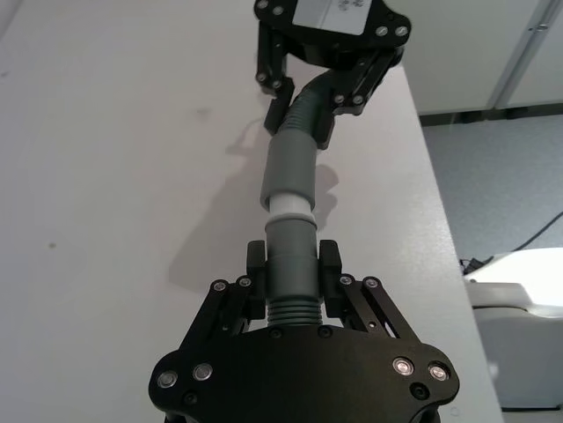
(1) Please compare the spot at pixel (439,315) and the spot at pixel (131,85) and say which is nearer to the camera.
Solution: The spot at pixel (439,315) is nearer.
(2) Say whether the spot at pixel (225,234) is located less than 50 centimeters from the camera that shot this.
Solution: Yes.
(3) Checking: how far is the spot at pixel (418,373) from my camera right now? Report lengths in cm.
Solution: About 10.2 centimeters.
